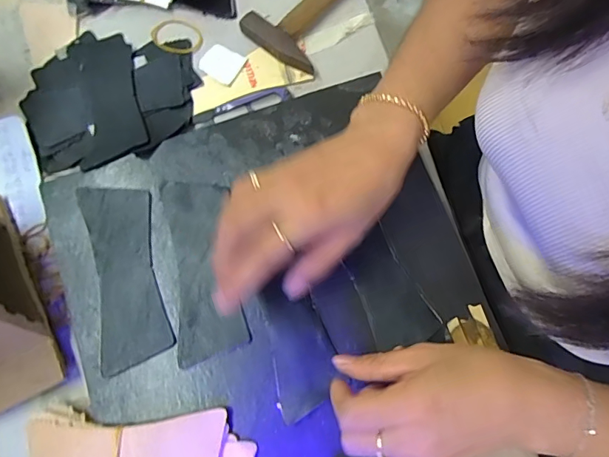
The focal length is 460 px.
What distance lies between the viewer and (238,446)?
32.8 centimetres

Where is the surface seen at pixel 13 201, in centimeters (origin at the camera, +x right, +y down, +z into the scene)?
(-24.3, -2.3, 40.4)

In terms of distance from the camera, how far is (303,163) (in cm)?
29.9

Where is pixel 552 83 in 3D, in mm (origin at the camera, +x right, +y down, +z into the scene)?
(122, -72, 218)

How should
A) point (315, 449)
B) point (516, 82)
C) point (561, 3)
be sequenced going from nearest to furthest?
point (561, 3) < point (516, 82) < point (315, 449)

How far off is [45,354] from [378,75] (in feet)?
1.15

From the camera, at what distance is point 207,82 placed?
0.43 meters

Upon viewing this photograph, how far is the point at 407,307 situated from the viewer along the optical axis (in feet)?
1.18

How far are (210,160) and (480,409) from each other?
0.28 m

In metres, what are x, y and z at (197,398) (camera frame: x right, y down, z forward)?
(-0.077, 0.125, 0.342)

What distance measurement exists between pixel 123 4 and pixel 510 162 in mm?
391

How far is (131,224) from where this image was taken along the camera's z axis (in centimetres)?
37.3

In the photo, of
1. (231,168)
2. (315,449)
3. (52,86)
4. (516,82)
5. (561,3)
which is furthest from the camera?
(52,86)

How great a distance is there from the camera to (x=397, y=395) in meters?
0.25

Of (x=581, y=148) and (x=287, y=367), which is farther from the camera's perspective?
(x=287, y=367)

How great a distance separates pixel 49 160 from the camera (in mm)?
411

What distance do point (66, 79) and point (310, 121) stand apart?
0.22 meters

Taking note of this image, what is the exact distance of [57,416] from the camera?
1.113 ft

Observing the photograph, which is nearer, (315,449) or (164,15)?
(315,449)

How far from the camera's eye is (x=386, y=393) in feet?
0.84

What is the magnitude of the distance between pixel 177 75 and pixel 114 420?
11.48 inches

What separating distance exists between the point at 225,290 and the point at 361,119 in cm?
14.6

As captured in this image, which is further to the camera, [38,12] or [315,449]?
[38,12]
